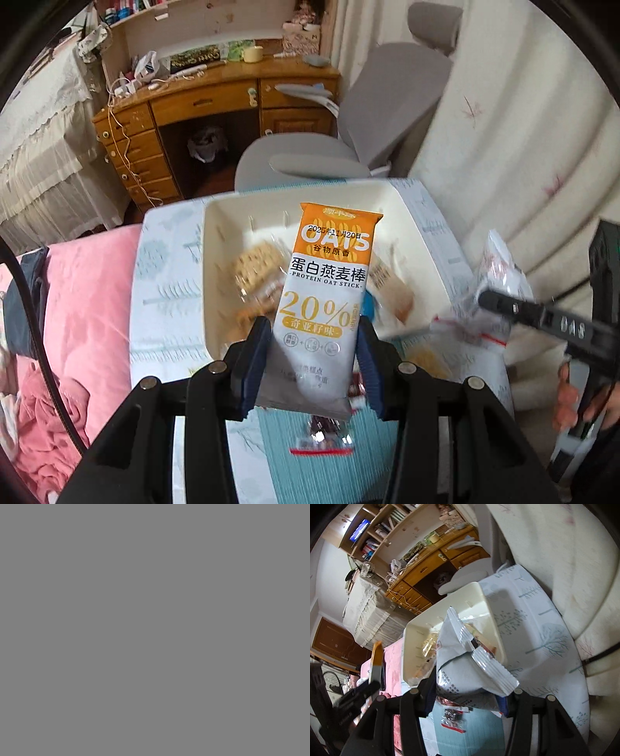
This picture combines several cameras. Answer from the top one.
How much distance separates the camera from the pale cracker pack at (x=255, y=267)? (in cm) No need to be exact. Just the number. Answer: 35
How much distance separates the camera from the orange-and-white oat stick packet at (x=325, y=295)? (in cm) No need to be exact. Just the number. Answer: 11
How much distance separates the camera from the dark red-edged packet at (x=322, y=430)? (in cm) No need to be exact. Just the number. Answer: 26
How much distance separates the camera from the white bin at (x=209, y=271)? (in cm) No need to be exact. Just the number. Answer: 30
